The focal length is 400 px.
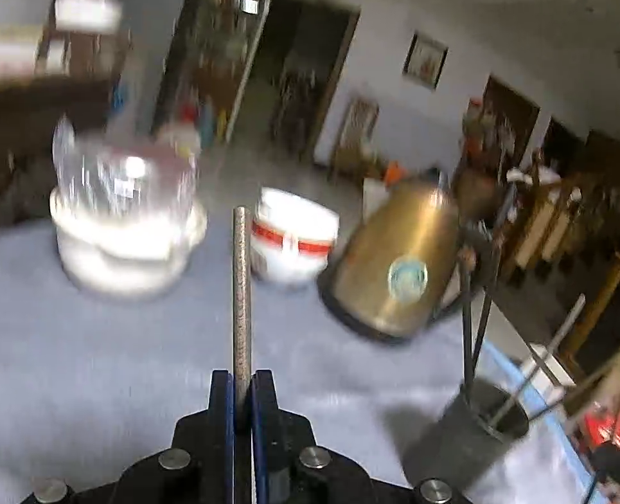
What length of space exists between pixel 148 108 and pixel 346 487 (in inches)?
108.43

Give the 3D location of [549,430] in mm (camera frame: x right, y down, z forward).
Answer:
(355, 236, 445)

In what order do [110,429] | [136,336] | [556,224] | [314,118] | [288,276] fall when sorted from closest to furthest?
[110,429]
[136,336]
[288,276]
[556,224]
[314,118]

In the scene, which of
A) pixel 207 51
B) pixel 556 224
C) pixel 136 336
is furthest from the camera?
pixel 207 51

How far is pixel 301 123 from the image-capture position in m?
4.632

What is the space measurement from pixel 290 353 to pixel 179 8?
2.598m

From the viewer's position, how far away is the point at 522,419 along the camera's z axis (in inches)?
11.71

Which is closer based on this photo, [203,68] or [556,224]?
[556,224]

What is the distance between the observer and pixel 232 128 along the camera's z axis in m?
4.302

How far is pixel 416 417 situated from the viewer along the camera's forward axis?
0.390 m

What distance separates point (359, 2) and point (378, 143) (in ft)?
5.465

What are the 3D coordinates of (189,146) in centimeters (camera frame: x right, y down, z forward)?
(-75.2, -68.5, 239.1)

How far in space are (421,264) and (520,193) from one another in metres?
2.933

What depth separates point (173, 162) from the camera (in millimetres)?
367

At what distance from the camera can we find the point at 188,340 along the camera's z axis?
0.367 meters

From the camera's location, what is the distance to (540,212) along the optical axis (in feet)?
9.164

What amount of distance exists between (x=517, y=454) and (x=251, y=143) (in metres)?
4.576

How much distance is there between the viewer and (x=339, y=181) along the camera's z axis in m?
4.441

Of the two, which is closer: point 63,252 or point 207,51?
point 63,252

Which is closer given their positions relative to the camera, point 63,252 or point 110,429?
point 110,429

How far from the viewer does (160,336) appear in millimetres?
355

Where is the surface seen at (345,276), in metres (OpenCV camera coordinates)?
(0.047, 0.032, 0.516)

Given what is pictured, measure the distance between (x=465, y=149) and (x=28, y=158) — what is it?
4927 mm
